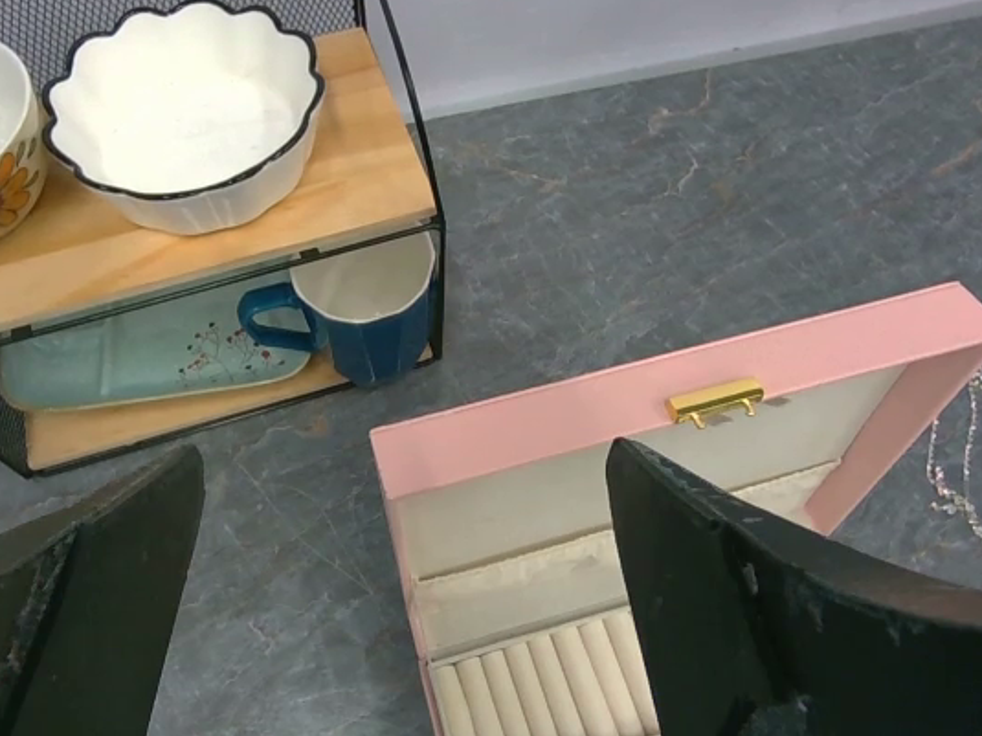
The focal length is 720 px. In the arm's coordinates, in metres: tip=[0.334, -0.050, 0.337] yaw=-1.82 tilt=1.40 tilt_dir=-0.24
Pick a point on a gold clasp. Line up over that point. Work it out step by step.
Gold clasp: at (696, 406)
Going straight down, the gripper lands at: (423, 643)
Error right in the image ≈ 0.094 m
Error up in the image ≈ 0.051 m
Image right, in the arm's axes = (cos(yaw), sin(yaw)) = (cos(-1.82), sin(-1.82)) = (-0.247, -0.969)
Image up, in the arm's axes = (-sin(yaw), cos(yaw)) = (0.969, -0.247)
Move = error right × image right + error up × image up = 0.094 × (-0.247, -0.969) + 0.051 × (0.969, -0.247) = (0.026, -0.104) m
New position = tip + move = (0.334, -0.050) + (0.026, -0.104) = (0.360, -0.154) m
Distance to move = √(0.026² + (-0.104)²) = 0.107 m
Lined up to begin with (within 0.02 m)? 0.107 ≥ 0.02, so no
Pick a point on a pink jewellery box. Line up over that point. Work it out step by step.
Pink jewellery box: at (513, 689)
Going straight down, the gripper lands at: (423, 643)
Error right in the image ≈ 0.045 m
Error up in the image ≈ -0.018 m
Image right, in the arm's axes = (cos(yaw), sin(yaw)) = (cos(-1.82), sin(-1.82)) = (-0.247, -0.969)
Image up, in the arm's axes = (-sin(yaw), cos(yaw)) = (0.969, -0.247)
Move = error right × image right + error up × image up = 0.045 × (-0.247, -0.969) + (-0.018) × (0.969, -0.247) = (-0.029, -0.039) m
New position = tip + move = (0.334, -0.050) + (-0.029, -0.039) = (0.305, -0.089) m
Distance to move = √((-0.029)² + (-0.039)²) = 0.049 m
Lined up to begin with (within 0.02 m)? 0.049 ≥ 0.02, so no
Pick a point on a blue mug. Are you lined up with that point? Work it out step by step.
Blue mug: at (360, 300)
Going straight down, the gripper lands at: (423, 643)
Error right in the image ≈ -0.038 m
Error up in the image ≈ 0.202 m
Image right, in the arm's axes = (cos(yaw), sin(yaw)) = (cos(-1.82), sin(-1.82)) = (-0.247, -0.969)
Image up, in the arm's axes = (-sin(yaw), cos(yaw)) = (0.969, -0.247)
Move = error right × image right + error up × image up = -0.038 × (-0.247, -0.969) + 0.202 × (0.969, -0.247) = (0.205, -0.013) m
New position = tip + move = (0.334, -0.050) + (0.205, -0.013) = (0.539, -0.063) m
Distance to move = √(0.205² + (-0.013)²) = 0.205 m
Lined up (within 0.02 m)? 0.205 ≥ 0.02, so no
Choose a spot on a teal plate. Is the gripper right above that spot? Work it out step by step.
Teal plate: at (186, 345)
Going straight down, the gripper lands at: (423, 643)
Error right in the image ≈ -0.167 m
Error up in the image ≈ 0.208 m
Image right, in the arm's axes = (cos(yaw), sin(yaw)) = (cos(-1.82), sin(-1.82)) = (-0.247, -0.969)
Image up, in the arm's axes = (-sin(yaw), cos(yaw)) = (0.969, -0.247)
Move = error right × image right + error up × image up = -0.167 × (-0.247, -0.969) + 0.208 × (0.969, -0.247) = (0.243, 0.110) m
New position = tip + move = (0.334, -0.050) + (0.243, 0.110) = (0.577, 0.060) m
Distance to move = √(0.243² + 0.110²) = 0.267 m
Lined up (within 0.02 m)? 0.267 ≥ 0.02, so no
